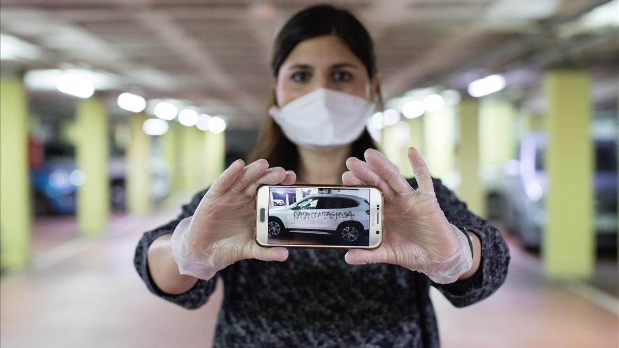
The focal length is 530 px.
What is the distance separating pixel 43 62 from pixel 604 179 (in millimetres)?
7521

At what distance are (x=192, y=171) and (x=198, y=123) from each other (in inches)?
12.8

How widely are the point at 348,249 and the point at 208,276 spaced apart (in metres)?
0.32

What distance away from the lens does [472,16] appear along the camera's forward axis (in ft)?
16.5

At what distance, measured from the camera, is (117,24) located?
519cm

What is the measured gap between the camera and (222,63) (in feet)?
25.9

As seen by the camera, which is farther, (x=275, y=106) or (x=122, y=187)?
(x=122, y=187)

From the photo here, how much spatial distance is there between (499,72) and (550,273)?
2698mm

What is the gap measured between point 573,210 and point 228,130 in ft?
19.5

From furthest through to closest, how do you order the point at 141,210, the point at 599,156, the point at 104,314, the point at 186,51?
the point at 599,156 → the point at 186,51 → the point at 104,314 → the point at 141,210

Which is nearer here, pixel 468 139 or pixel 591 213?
pixel 591 213

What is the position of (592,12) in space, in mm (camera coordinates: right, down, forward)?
(2357, -1343, 4410)

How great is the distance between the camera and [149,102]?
11.5ft

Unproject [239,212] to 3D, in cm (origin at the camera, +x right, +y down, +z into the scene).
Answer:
(-13, 7, 101)

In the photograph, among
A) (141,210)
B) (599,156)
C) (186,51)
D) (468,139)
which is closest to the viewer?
(141,210)

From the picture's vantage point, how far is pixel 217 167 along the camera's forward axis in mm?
1862

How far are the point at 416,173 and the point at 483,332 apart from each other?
13.0ft

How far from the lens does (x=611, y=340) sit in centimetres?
345

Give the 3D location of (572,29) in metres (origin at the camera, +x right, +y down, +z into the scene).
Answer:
(2.77, -1.52, 5.58)

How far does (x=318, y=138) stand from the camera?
1406 mm

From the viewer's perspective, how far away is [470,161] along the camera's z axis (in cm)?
1008

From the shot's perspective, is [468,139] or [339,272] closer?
[339,272]

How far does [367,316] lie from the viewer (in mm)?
1384
